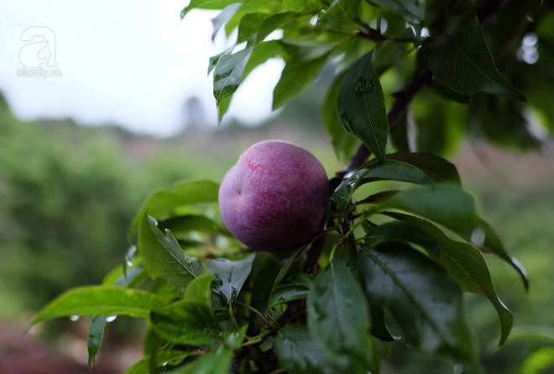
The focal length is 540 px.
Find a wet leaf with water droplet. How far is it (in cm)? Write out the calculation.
Location: (363, 106)
Opposite edges: (356, 62), (378, 159)
Size in the image = sqrt((378 - 356)^2 + (159 - 62)^2) = 99 px
Physical size: about 4.7 cm
Distance = focal length * physical size / size in the image = 540 * 4.7 / 99 = 25.6 cm
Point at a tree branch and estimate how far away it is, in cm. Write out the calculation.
Location: (393, 115)
Opposite edges: (342, 177), (428, 69)
Size in the image = sqrt((428 - 342)^2 + (177 - 69)^2) = 138 px
Physical size: about 8.1 cm
Distance = focal length * physical size / size in the image = 540 * 8.1 / 138 = 31.7 cm
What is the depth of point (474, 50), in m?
0.255
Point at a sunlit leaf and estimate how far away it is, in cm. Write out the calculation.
Location: (100, 302)
Opposite edges: (34, 317), (162, 298)
Size in the image = sqrt((162 - 34)^2 + (317 - 298)^2) = 129 px
Physical size: about 5.1 cm
Distance = focal length * physical size / size in the image = 540 * 5.1 / 129 = 21.3 cm
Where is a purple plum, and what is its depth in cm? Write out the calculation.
Location: (274, 196)
Opposite edges: (243, 243), (305, 149)
Size in the image = sqrt((305 - 243)^2 + (243 - 149)^2) = 113 px
Physical size: about 5.6 cm
Distance = focal length * physical size / size in the image = 540 * 5.6 / 113 = 26.8 cm
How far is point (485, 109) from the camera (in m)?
0.459
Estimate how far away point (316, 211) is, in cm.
26.7
